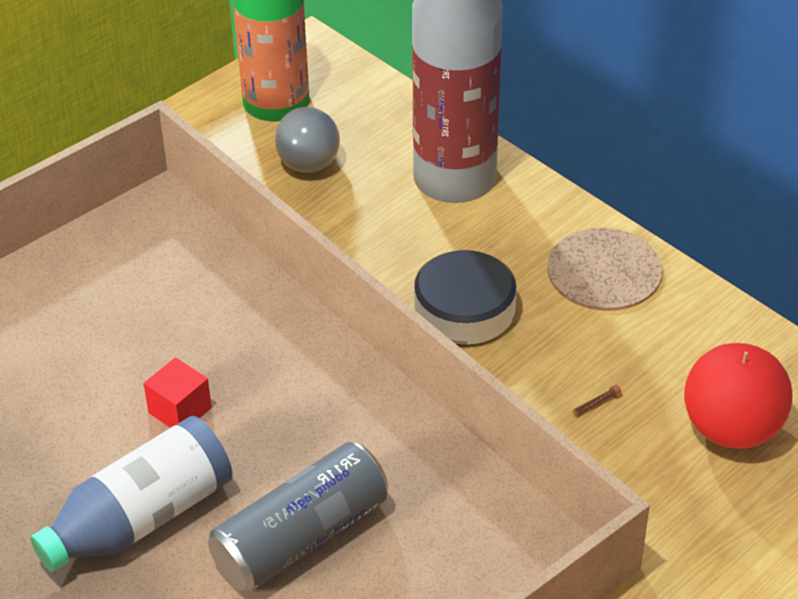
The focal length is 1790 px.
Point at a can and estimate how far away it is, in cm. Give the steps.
Pixel: (298, 516)
Opposite edges: (219, 569), (378, 462)
Span in pixels = √((378 - 219)² + (569 - 462)²) = 192 px
True span ≈ 14.0 cm
Distance = focal length × true span / span in pixels = 1790 × 14.0 / 192 = 130.5 cm
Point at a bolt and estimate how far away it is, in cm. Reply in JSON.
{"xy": [598, 399], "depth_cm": 143.1}
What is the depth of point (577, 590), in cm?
126.8
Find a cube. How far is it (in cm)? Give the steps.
Pixel: (177, 393)
Opposite edges: (152, 415), (202, 375)
Span in pixels = √((202 - 152)² + (415 - 375)²) = 64 px
True span ≈ 5.3 cm
Distance = focal length × true span / span in pixels = 1790 × 5.3 / 64 = 148.2 cm
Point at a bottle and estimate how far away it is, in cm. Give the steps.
Pixel: (136, 494)
Opposite edges: (38, 556), (220, 442)
Span in pixels = √((220 - 38)² + (556 - 442)²) = 215 px
True span ≈ 15.6 cm
Distance = focal length × true span / span in pixels = 1790 × 15.6 / 215 = 129.9 cm
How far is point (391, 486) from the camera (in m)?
1.377
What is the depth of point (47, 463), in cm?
139.6
